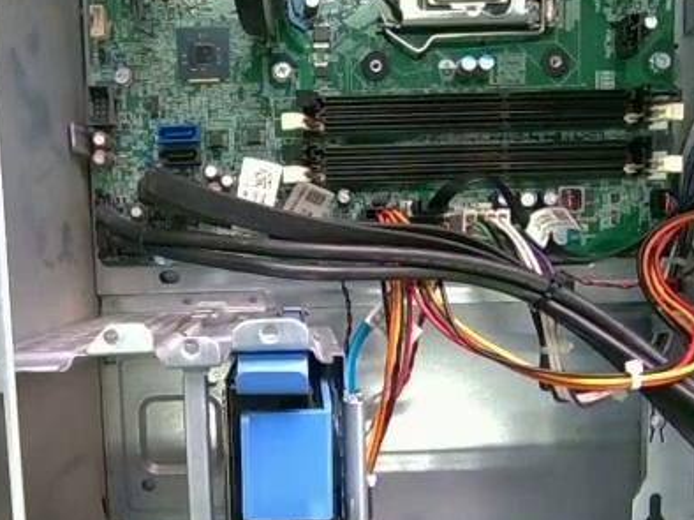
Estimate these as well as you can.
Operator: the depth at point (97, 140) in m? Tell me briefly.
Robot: Point (97, 140) appears at a camera distance of 0.284 m.
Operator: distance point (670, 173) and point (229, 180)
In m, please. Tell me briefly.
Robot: The vector from point (670, 173) to point (229, 180) has a length of 0.187 m.
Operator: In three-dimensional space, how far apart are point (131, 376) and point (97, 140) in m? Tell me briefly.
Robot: Point (131, 376) and point (97, 140) are 0.104 m apart.
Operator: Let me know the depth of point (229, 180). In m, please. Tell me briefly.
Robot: The depth of point (229, 180) is 0.288 m.
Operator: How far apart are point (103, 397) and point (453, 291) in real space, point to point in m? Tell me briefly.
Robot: The distance separating point (103, 397) and point (453, 291) is roughly 0.167 m.
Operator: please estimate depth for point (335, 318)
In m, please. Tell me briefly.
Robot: Looking through the camera, point (335, 318) is about 0.309 m away.
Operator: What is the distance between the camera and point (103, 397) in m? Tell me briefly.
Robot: The camera sees point (103, 397) at a depth of 0.304 m.
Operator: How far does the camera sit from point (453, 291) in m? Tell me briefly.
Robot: From the lens, point (453, 291) is about 0.323 m away.
